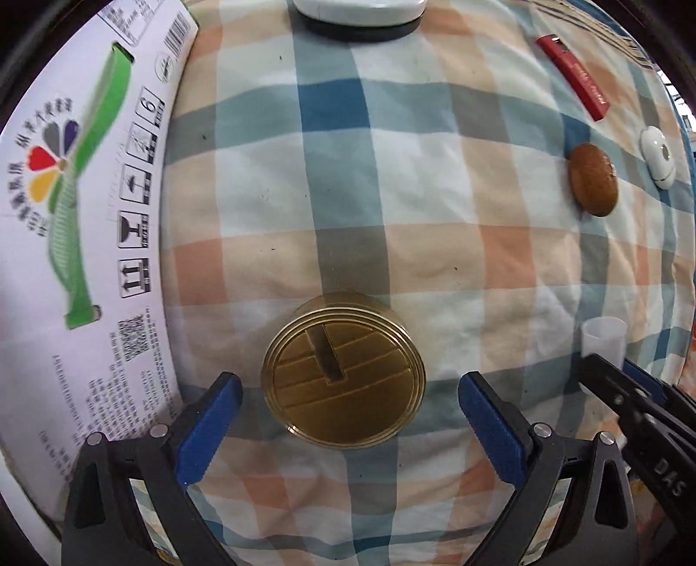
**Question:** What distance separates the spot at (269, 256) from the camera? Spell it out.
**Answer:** ninety-six millimetres

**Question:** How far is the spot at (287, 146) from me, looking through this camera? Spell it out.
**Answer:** eighty-eight millimetres

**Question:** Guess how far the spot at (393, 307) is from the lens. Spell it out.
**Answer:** ninety-nine millimetres

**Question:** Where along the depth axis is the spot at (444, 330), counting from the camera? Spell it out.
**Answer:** one hundred one millimetres

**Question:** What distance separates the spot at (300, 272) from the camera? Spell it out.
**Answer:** ninety-seven millimetres

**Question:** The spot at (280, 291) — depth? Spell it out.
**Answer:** ninety-eight millimetres

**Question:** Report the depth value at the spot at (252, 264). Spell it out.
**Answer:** ninety-six millimetres

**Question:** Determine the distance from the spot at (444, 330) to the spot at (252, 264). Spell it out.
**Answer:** seventy-nine millimetres

